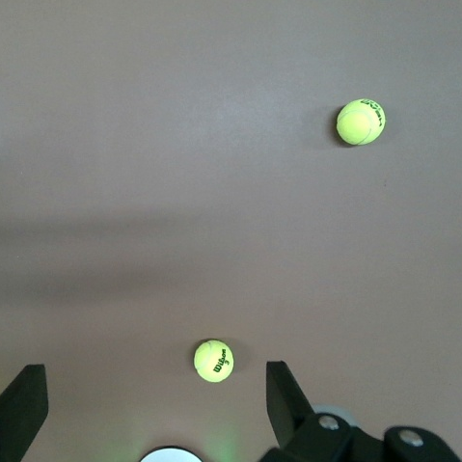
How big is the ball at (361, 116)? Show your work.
Physical span ≈ 6.4 cm
Edges: (361, 99), (361, 144)
Apparent span = 144 - 99 = 45 px
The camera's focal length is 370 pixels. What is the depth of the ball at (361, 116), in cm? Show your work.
Depth = focal length * physical span / apparent span = 370 * 6.4 / 45 = 52.6 cm
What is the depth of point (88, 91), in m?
0.59
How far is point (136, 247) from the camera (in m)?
0.64
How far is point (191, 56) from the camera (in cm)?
57.7
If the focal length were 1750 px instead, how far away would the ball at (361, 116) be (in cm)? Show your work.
Depth = focal length * physical span / apparent span = 1750 * 6.4 / 45 = 248.9 cm
